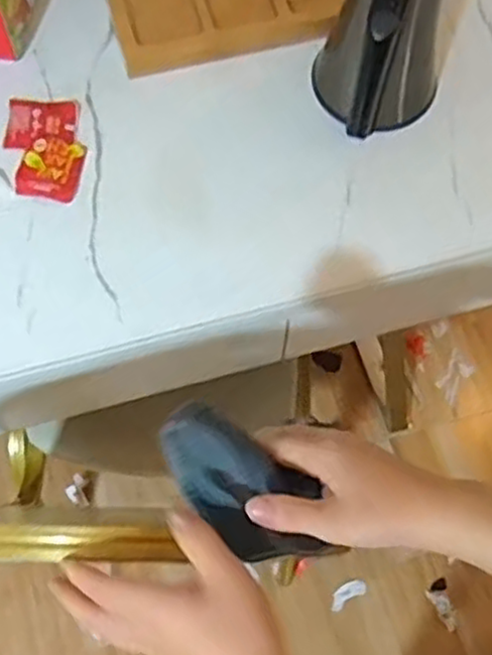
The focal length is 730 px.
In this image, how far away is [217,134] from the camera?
0.821m

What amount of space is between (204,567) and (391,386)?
1.119 m

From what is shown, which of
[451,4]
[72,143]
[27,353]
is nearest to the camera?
[27,353]

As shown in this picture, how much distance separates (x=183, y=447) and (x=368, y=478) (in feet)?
0.396

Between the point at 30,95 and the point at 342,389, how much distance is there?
0.866m

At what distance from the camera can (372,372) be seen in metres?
1.491

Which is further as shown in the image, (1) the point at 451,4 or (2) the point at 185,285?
(1) the point at 451,4

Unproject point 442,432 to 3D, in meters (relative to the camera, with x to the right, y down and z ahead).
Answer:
(0.386, 0.210, 1.428)

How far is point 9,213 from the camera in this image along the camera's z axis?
0.778 m

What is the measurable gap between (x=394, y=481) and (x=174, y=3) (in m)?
0.652

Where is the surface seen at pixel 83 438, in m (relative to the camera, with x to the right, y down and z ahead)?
(-0.218, 0.151, 0.968)

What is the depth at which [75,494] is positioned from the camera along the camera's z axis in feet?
4.494

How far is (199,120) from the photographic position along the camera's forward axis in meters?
0.827

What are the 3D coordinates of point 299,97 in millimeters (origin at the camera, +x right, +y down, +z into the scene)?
(59, -248, 842)

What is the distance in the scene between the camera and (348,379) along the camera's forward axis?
1.495 metres

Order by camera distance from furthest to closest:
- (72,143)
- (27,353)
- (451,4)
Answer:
(451,4) > (72,143) > (27,353)

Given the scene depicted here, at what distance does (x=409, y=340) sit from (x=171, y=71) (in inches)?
32.42

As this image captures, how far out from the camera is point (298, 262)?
0.779m

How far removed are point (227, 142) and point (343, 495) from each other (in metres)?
0.491

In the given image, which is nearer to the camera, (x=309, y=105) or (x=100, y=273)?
(x=100, y=273)

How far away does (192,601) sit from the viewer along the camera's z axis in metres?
0.397

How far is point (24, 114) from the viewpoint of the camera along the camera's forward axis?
0.830 m
